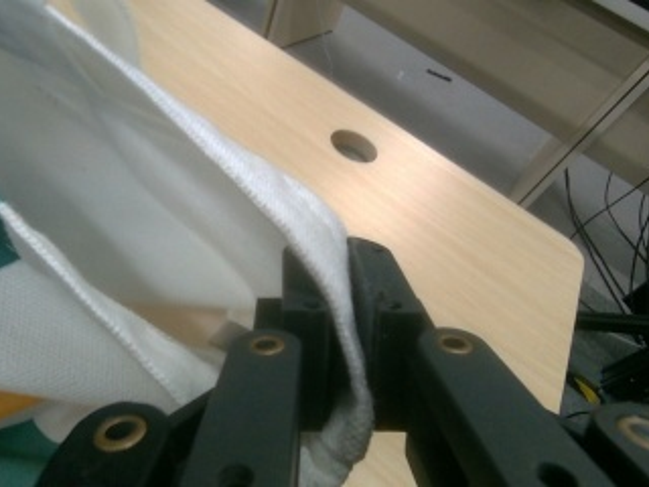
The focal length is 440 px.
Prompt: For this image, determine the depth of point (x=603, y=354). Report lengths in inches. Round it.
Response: Approximately 54 inches.

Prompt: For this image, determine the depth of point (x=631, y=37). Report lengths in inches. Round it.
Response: Approximately 51 inches.

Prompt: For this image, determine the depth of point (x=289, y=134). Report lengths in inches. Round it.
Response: Approximately 16 inches.

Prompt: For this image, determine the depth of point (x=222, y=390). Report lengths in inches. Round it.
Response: Approximately 2 inches.

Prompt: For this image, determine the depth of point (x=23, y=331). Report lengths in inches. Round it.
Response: Approximately 4 inches.

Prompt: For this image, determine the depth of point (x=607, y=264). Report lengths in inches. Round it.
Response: Approximately 70 inches.

